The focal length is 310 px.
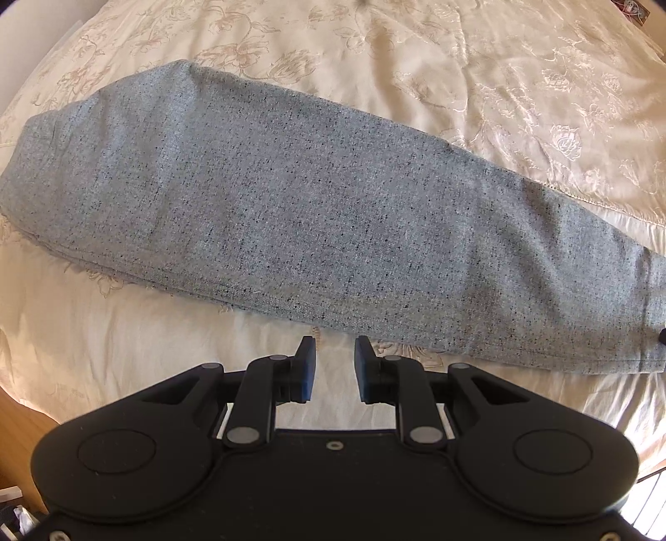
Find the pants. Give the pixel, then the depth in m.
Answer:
(291, 208), 0.225 m

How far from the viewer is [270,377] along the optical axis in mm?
87

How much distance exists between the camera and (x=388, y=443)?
0.191 ft

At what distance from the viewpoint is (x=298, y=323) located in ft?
0.679

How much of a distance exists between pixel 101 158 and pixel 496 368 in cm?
41.2

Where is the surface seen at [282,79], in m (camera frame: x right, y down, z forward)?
(-0.060, -0.206, 0.281)

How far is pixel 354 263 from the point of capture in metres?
0.216

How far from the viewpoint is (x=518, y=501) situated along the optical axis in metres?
0.036

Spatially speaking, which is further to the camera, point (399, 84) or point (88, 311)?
point (399, 84)

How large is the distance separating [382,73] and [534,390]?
34.0cm

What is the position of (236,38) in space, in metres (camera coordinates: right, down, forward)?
(-0.130, -0.299, 0.296)

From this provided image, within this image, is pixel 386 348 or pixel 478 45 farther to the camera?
pixel 478 45

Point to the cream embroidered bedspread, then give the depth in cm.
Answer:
(499, 83), 29.0 cm

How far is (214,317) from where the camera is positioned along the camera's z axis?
0.206 m

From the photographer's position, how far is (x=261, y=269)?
214 mm

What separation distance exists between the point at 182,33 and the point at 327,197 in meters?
0.367

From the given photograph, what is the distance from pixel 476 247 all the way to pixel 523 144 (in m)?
0.159

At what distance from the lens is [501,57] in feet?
0.996
